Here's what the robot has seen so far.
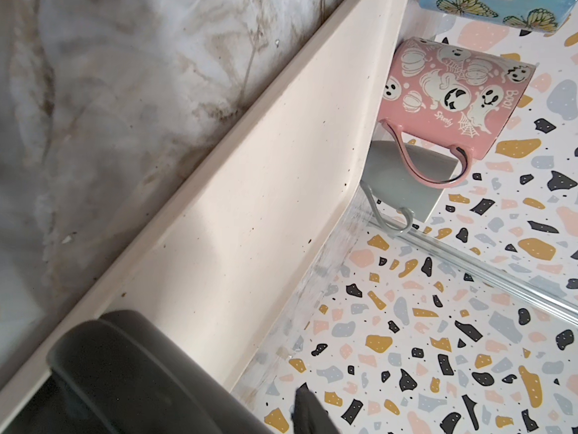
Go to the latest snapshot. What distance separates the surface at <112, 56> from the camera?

Roughly 89 mm

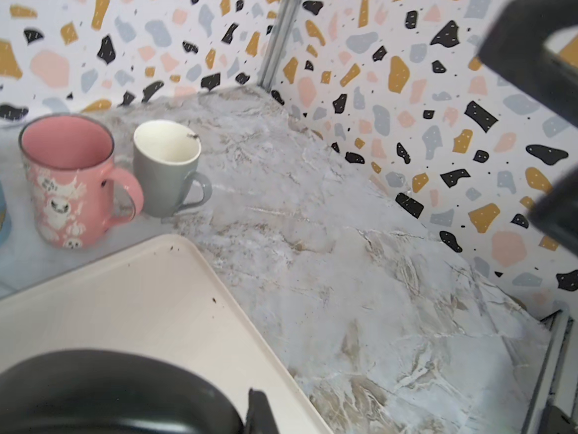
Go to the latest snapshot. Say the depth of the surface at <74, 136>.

Roughly 333 mm

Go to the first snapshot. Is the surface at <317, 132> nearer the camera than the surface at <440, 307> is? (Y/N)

Y

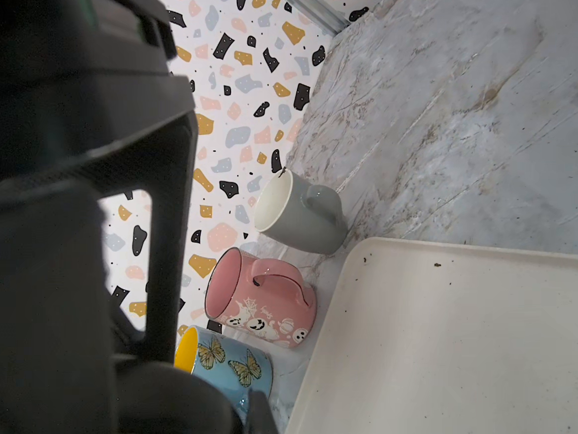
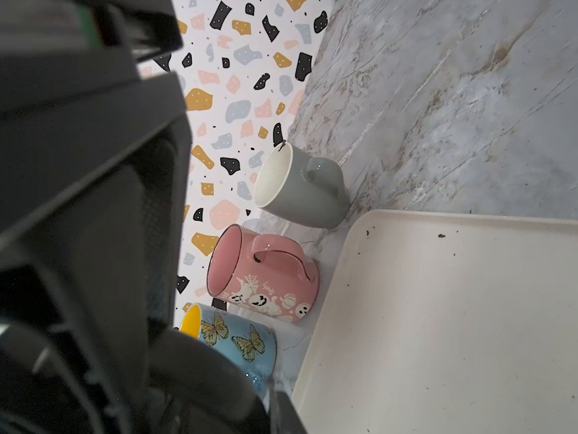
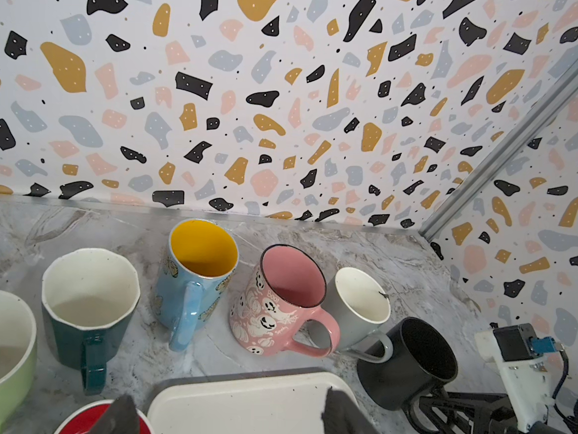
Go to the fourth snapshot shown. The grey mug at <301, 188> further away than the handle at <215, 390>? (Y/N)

Y

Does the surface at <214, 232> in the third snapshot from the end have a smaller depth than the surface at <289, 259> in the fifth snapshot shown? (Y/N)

N

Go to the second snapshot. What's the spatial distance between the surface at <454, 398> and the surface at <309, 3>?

Roughly 724 mm

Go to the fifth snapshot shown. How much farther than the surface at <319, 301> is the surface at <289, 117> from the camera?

Roughly 157 mm

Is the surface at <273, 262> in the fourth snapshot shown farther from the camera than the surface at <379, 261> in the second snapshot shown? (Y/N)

N

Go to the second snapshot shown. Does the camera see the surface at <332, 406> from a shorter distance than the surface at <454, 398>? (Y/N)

Y

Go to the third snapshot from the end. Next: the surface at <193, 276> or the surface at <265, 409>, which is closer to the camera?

The surface at <265, 409>

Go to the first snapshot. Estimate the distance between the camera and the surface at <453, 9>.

Roughly 332 mm

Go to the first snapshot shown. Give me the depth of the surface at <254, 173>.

Roughly 196 mm

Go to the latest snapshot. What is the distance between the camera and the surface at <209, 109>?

Roughly 485 mm

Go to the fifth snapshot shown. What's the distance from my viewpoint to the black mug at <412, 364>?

Roughly 437 mm

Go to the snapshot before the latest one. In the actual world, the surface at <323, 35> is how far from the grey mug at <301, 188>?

Roughly 490 mm

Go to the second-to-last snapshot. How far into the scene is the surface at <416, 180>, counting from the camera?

Roughly 362 mm

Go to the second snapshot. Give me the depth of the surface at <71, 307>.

Roughly 312 mm

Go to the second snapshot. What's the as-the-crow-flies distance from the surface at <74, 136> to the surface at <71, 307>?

Roughly 171 mm

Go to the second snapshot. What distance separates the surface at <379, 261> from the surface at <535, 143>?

Roughly 311 mm

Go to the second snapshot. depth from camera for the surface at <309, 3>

Roughly 749 mm

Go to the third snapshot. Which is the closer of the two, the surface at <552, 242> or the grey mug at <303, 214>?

The surface at <552, 242>

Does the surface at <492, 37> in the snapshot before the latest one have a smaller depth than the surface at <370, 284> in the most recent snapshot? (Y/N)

Y

